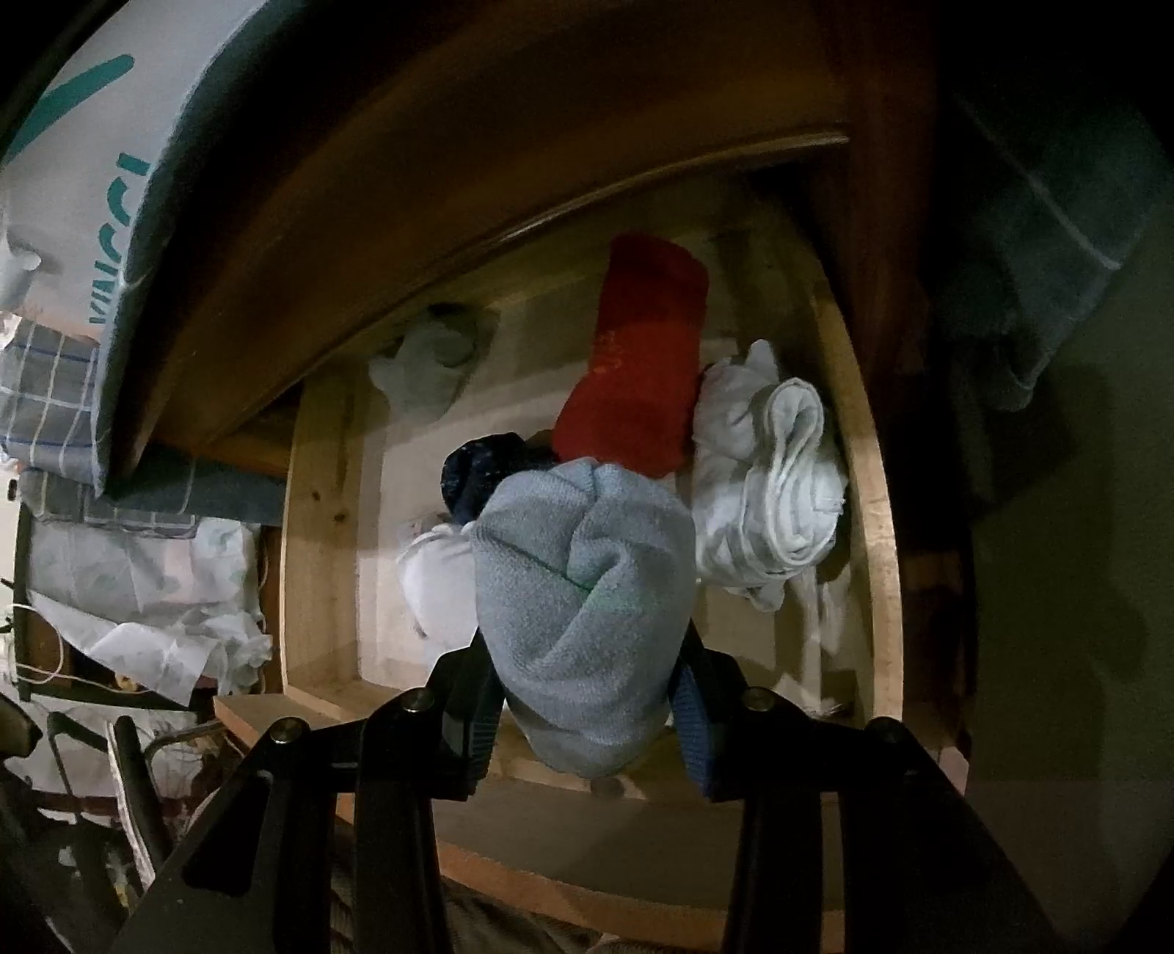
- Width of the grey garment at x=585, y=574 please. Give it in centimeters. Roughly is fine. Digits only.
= 4
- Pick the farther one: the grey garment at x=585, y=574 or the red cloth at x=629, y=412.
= red cloth
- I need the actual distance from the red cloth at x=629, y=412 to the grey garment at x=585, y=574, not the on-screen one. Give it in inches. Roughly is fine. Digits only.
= 4
